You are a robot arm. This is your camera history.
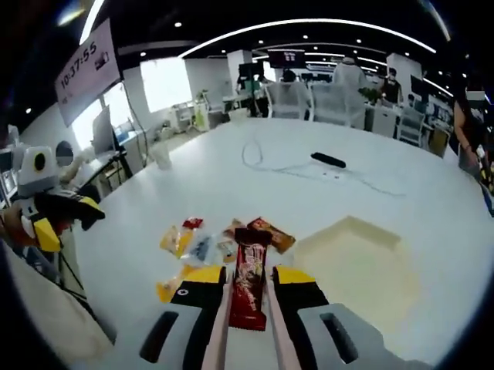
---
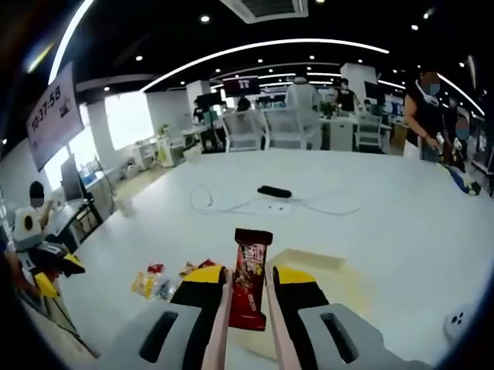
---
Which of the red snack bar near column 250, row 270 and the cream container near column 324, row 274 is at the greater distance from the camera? the cream container
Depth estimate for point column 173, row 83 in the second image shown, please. around 4447 mm
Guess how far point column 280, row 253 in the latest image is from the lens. around 283 mm
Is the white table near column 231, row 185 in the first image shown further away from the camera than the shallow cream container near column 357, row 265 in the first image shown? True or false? true
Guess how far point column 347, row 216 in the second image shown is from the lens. around 377 mm
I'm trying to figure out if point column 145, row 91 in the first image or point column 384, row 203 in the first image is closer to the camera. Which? point column 384, row 203 in the first image
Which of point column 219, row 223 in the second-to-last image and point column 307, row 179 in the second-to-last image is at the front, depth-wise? point column 219, row 223 in the second-to-last image
